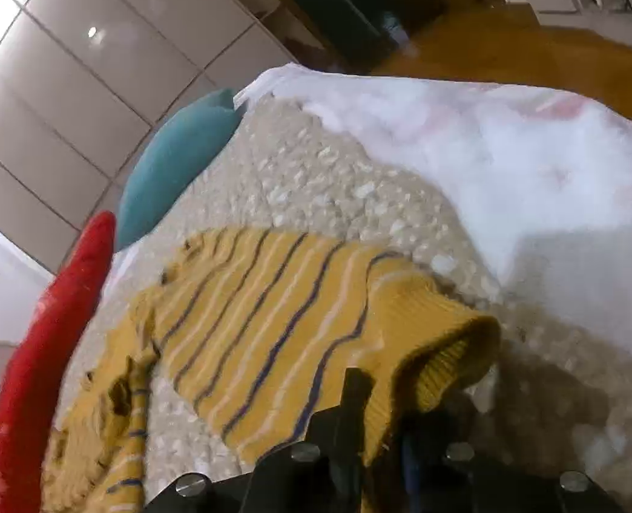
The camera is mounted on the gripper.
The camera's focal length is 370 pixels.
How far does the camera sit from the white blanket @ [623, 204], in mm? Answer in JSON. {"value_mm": 109}
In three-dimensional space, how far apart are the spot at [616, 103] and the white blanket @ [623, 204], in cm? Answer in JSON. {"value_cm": 107.5}
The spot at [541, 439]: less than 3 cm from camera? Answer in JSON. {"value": false}
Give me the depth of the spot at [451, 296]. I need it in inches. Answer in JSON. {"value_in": 5.7}
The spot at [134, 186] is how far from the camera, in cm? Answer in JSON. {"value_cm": 81.6}
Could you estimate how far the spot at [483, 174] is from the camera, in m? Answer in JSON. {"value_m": 0.174}
